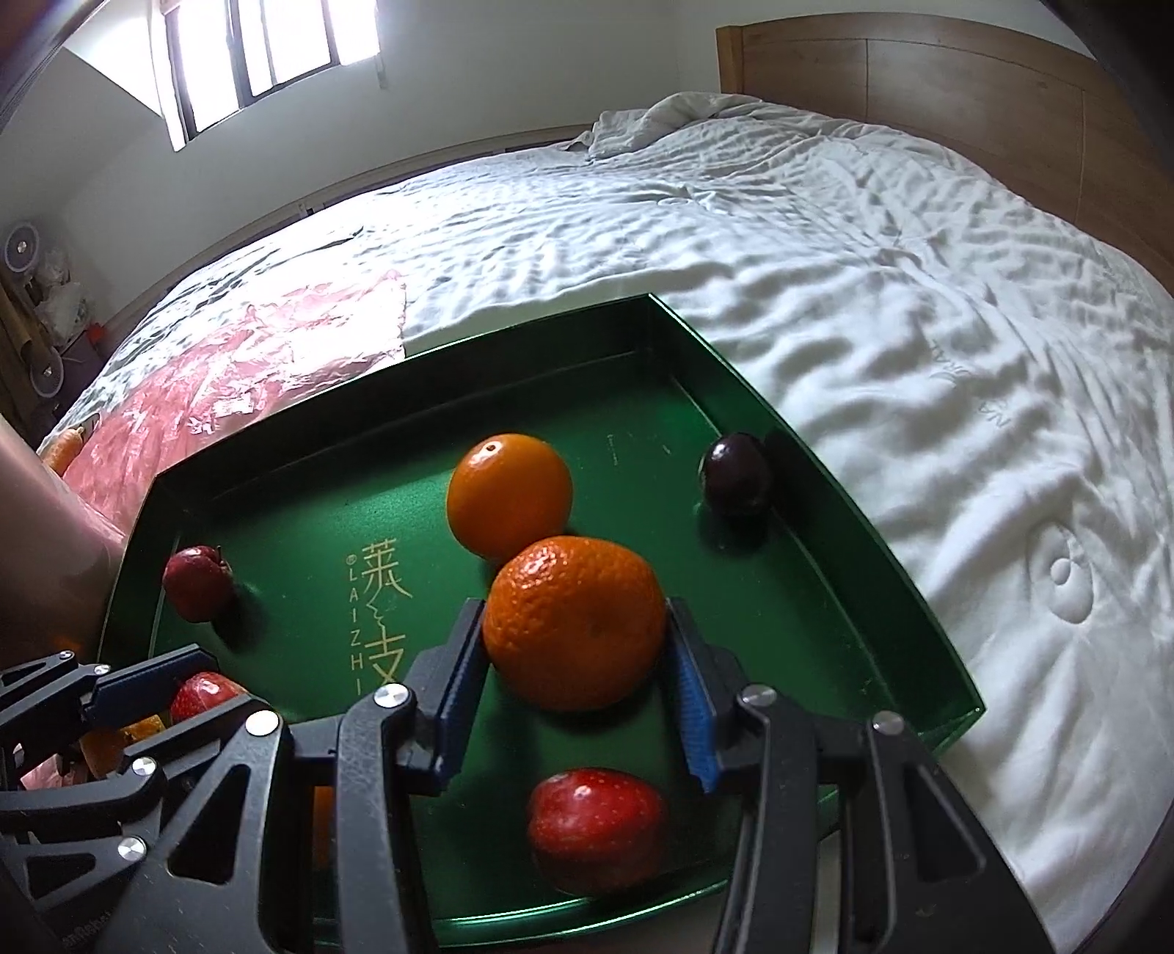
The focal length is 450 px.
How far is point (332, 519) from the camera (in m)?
0.178
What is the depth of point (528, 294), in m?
0.287
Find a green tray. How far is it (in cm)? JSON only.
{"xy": [323, 501], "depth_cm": 18.7}
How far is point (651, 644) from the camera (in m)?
0.101
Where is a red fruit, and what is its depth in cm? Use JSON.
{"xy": [596, 829], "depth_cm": 7.4}
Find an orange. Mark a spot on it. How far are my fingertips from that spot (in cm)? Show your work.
Where the fingertips would meet: pixel (577, 616), depth ≈ 12.9 cm
Orange: pixel (572, 624), depth ≈ 9.6 cm
Forward = object depth - fingertip depth = 9.6 - 12.9 = -3.3 cm
Right of the fingertips ≈ -0.1 cm
Down from the fingertips ≈ -0.8 cm
Straight-line distance = √(forward² + right² + down²) = √((-3.3)² + (-0.1)² + (-0.8)²) = 3.4 cm
